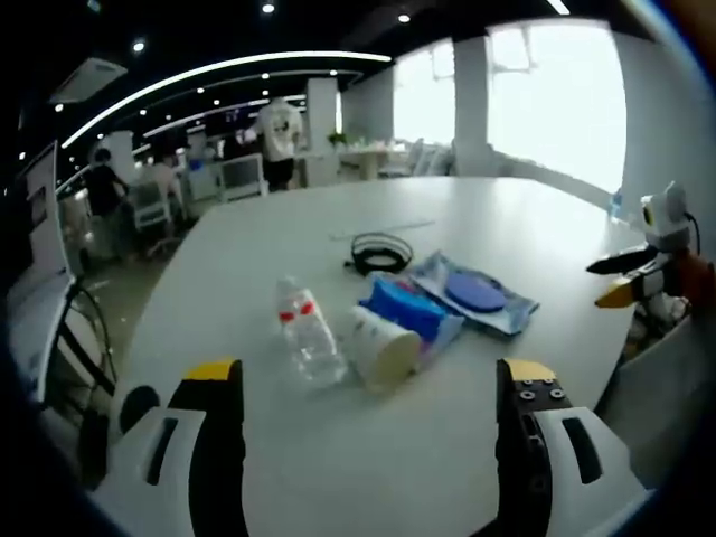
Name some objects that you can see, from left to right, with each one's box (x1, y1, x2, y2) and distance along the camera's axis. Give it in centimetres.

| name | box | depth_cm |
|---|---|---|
| white office chair | [218, 154, 267, 202] | 184.1 |
| clear plastic bottle | [277, 276, 347, 387] | 22.5 |
| green potted plant | [328, 131, 347, 149] | 329.1 |
| white paper cup | [341, 305, 422, 392] | 20.0 |
| black cable coil | [345, 233, 414, 276] | 47.3 |
| blue plastic package | [359, 279, 446, 343] | 26.6 |
| white office chair | [424, 145, 454, 177] | 234.4 |
| purple oval object | [444, 272, 507, 313] | 34.5 |

